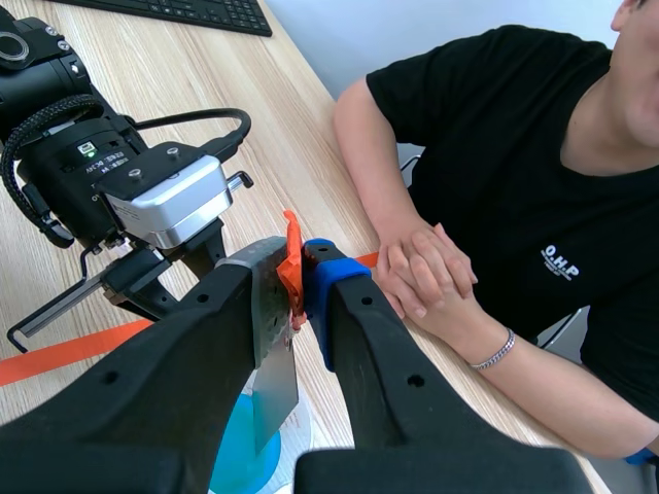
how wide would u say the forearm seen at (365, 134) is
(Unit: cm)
7.9 centimeters

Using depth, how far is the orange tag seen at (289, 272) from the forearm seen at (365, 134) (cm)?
52.8 centimeters

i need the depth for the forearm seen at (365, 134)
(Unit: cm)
60.6 centimeters

